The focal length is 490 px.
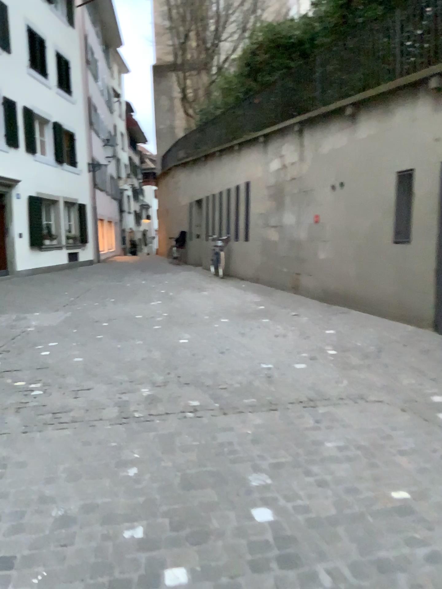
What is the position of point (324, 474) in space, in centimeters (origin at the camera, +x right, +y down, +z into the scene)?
(56, 99, 260)

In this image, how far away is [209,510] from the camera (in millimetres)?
2311

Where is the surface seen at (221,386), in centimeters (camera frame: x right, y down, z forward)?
(1, 86, 423)

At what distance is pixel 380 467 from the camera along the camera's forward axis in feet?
8.66

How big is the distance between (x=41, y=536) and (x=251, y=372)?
8.73ft

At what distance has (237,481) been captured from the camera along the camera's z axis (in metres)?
2.58

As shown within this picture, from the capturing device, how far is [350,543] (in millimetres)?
2031

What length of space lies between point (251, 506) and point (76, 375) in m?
2.94

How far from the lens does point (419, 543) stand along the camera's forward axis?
2.01 metres

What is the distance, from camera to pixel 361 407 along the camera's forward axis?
3.55 m

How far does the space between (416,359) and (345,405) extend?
5.09 ft

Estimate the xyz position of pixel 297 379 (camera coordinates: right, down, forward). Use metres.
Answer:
(0.68, 0.82, 4.33)

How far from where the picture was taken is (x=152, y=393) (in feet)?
13.6

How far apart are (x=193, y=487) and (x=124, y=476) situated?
43cm

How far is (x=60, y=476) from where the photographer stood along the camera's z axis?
109 inches

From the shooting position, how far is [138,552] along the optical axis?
2.05 metres

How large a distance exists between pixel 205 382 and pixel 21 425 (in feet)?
5.13
